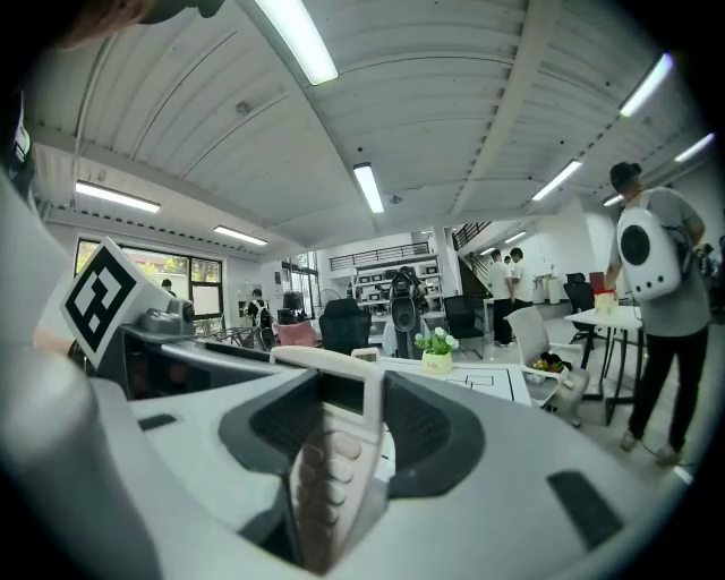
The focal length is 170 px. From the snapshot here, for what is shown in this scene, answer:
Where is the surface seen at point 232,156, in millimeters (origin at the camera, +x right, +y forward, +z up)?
(-1421, 1423, 1551)

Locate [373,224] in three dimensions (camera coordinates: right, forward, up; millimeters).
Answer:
(398, 3638, 1454)

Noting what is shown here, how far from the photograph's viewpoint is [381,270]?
3784 millimetres

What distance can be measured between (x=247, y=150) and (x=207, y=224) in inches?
85.09

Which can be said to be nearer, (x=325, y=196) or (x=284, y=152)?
(x=284, y=152)

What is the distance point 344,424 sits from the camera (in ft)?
0.28

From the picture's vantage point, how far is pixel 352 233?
4159 mm

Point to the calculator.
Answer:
(327, 476)

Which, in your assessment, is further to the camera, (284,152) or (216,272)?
(216,272)

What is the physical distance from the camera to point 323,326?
1589 mm

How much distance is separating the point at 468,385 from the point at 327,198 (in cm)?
299.9

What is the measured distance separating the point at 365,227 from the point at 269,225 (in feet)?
7.08

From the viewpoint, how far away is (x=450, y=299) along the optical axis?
261.4cm

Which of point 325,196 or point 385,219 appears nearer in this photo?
point 325,196

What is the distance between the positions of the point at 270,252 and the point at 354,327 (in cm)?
417.3

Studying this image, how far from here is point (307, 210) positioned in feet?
9.69

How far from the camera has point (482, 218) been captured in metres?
3.38

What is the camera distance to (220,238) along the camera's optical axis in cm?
336.6
